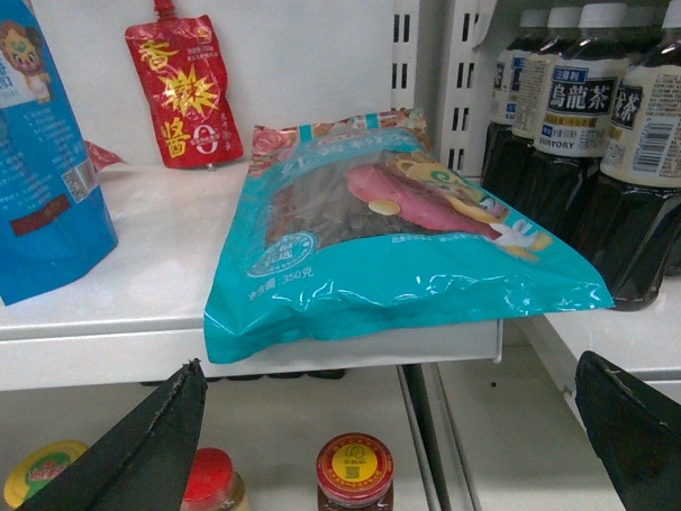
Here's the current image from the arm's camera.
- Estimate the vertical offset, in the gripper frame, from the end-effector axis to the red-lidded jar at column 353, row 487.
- Down: 26.8 cm.
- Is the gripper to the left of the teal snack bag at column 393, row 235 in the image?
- Yes.
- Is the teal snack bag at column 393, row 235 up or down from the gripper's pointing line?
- Down.
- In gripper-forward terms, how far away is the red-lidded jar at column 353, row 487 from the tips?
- Approximately 16.2 cm.
